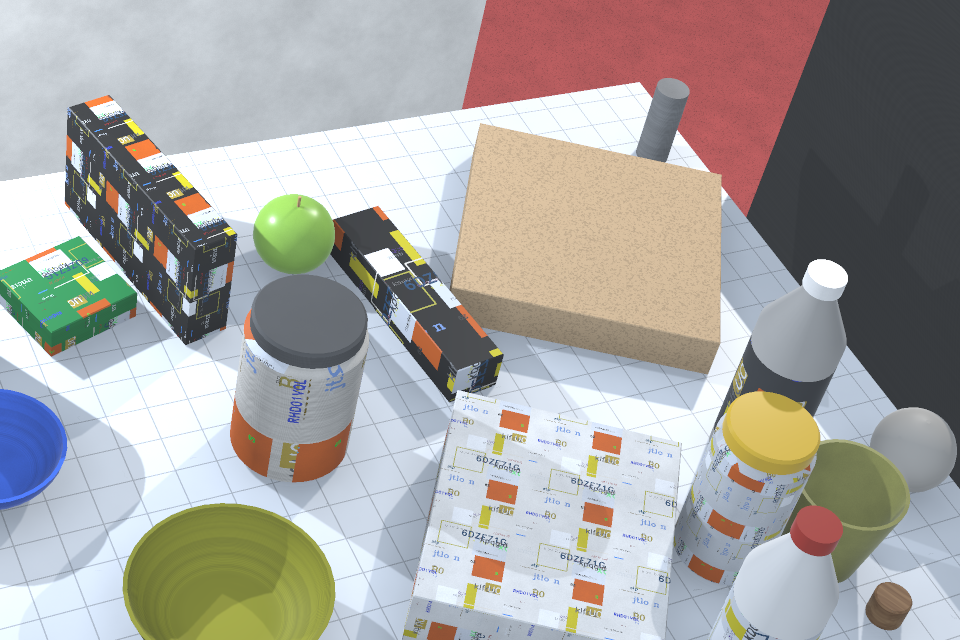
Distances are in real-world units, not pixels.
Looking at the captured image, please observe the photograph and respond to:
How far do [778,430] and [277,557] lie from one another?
1.175ft

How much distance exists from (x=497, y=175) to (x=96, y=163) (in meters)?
0.35

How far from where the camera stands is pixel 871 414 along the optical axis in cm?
147.8

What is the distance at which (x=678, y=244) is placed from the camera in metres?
1.53

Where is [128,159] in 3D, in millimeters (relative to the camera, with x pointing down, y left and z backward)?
(-123, 269, -1375)

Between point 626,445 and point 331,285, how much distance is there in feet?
0.81

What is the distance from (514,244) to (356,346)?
11.25 inches

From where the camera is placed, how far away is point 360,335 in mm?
1241

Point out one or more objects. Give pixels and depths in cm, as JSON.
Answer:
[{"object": "jar", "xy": [746, 484], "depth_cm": 123.9}, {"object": "ball", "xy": [917, 446], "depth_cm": 137.7}]

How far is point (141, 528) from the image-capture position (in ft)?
4.13

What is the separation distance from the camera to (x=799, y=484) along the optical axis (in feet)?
4.08

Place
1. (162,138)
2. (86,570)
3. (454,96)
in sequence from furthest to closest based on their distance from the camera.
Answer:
(454,96)
(162,138)
(86,570)

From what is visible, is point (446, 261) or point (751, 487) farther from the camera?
point (446, 261)

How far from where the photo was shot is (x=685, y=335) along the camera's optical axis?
1.45 m

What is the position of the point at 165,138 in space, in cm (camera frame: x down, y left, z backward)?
(-19.8, 34.3, -196.0)

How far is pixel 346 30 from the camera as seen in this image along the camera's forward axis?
6.446 ft

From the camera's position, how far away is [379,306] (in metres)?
1.45

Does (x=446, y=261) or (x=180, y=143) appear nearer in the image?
(x=446, y=261)
